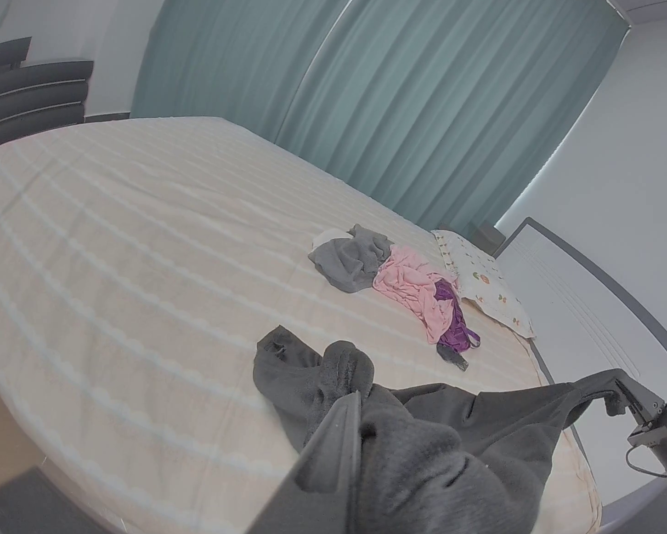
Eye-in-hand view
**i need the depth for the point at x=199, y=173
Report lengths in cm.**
64.0 cm.

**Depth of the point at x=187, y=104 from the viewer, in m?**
1.599 m.

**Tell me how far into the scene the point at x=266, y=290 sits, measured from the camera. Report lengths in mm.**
428 mm.

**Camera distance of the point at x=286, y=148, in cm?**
158.5 cm.

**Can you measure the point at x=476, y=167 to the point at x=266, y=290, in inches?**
63.6 in.

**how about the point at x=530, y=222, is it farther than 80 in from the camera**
No.

